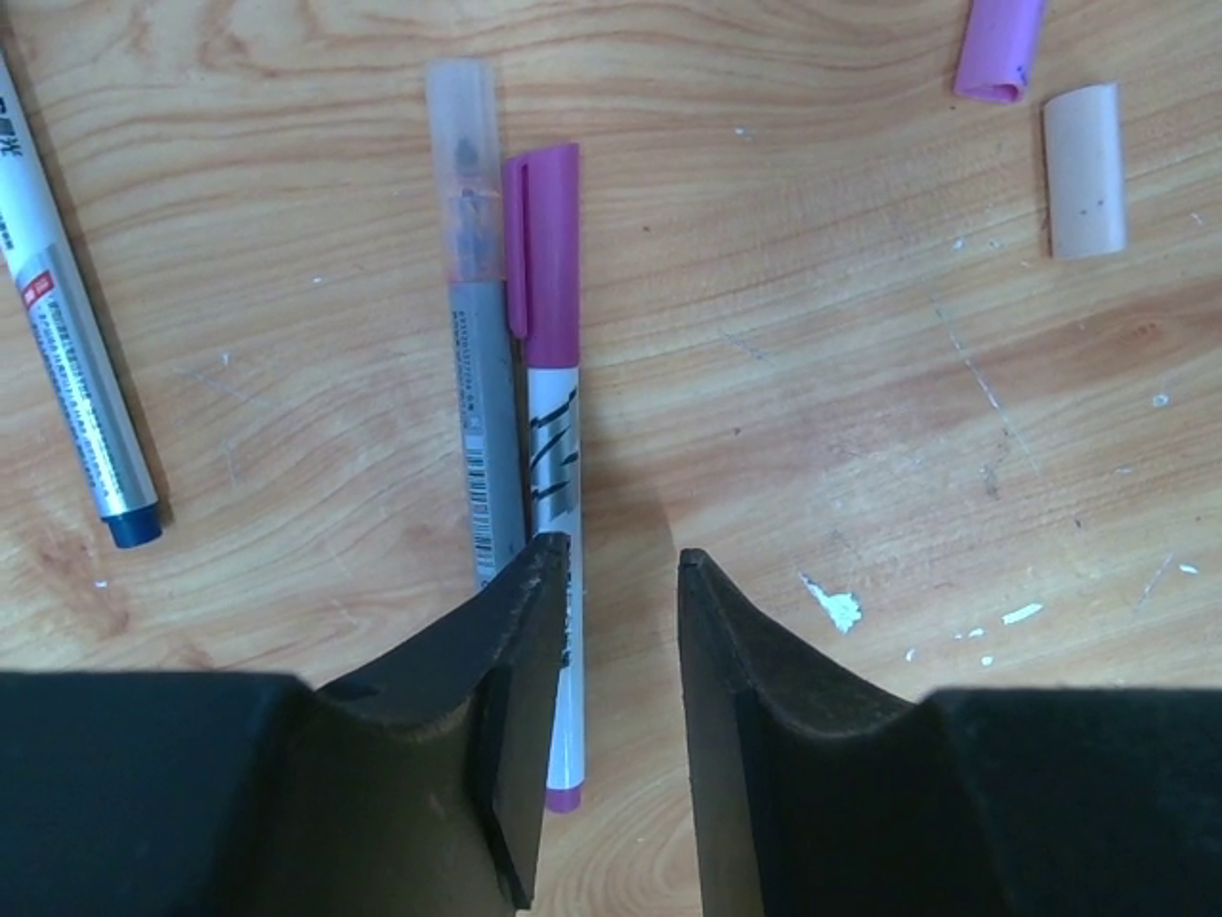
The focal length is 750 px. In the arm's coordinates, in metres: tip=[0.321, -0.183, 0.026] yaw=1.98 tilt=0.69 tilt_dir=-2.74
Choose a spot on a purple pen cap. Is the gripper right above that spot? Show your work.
Purple pen cap: at (541, 176)
Spot straight below the gripper: (619, 540)
Offset right in the image ≈ -0.015 m
Offset up in the image ≈ 0.072 m
Image right, in the arm's axes = (cos(yaw), sin(yaw)) = (cos(1.98), sin(1.98)) = (-0.398, 0.917)
Image up, in the arm's axes = (-sin(yaw), cos(yaw)) = (-0.917, -0.398)
Move = offset right * image right + offset up * image up = -0.015 * (-0.398, 0.917) + 0.072 * (-0.917, -0.398) = (-0.060, -0.042) m
Goal = tip + move = (0.321, -0.183) + (-0.060, -0.042) = (0.261, -0.225) m
Length of the move = sqrt((-0.060)^2 + (-0.042)^2) = 0.073 m
Lined up (within 0.02 m)? 0.073 >= 0.02, so no
